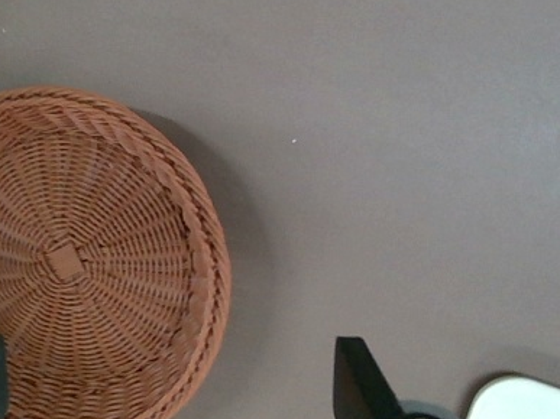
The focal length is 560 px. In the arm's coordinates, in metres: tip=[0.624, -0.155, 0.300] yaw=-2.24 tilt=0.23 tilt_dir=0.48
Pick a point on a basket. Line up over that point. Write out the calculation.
Basket: pixel (61, 266)
Going straight down, the gripper lands at: (276, 203)
Error right in the image ≈ -0.180 m
Error up in the image ≈ -0.054 m
Image right, in the arm's axes = (cos(yaw), sin(yaw)) = (cos(-2.24), sin(-2.24)) = (-0.620, -0.784)
Image up, in the arm's axes = (-sin(yaw), cos(yaw)) = (0.784, -0.620)
Move = error right × image right + error up × image up = -0.180 × (-0.620, -0.784) + (-0.054) × (0.784, -0.620) = (0.069, 0.175) m
New position = tip + move = (0.624, -0.155) + (0.069, 0.175) = (0.693, 0.020) m
Length of the move = √(0.069² + 0.175²) = 0.188 m
Already lined up (within 0.02 m)? 0.188 ≥ 0.02, so no
